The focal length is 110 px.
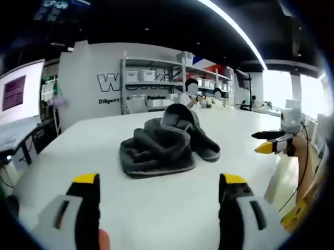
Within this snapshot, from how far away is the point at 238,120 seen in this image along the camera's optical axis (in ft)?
2.400

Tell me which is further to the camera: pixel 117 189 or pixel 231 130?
pixel 231 130

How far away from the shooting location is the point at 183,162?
25.0cm

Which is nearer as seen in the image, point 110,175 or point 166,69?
point 110,175

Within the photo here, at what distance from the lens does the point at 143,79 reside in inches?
81.92

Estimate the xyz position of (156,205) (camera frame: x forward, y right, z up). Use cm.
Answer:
(14.3, -1.3, -13.1)

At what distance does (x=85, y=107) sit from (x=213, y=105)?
2.648m

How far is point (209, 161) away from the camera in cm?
26.2

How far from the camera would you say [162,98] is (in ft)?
10.245

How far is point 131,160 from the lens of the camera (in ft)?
0.793

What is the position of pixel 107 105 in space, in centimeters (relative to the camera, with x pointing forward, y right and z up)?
(239.0, -139.2, 48.7)

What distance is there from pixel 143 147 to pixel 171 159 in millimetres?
78

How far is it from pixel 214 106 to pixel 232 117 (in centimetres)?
66.2

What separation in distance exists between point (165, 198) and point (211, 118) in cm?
74.9

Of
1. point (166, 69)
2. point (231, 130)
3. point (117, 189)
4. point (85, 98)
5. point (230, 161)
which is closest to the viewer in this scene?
point (117, 189)

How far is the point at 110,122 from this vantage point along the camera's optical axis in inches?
30.21

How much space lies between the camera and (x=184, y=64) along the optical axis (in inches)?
98.14

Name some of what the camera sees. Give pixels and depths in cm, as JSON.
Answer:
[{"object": "white table", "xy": [156, 208], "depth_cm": 13.7}]
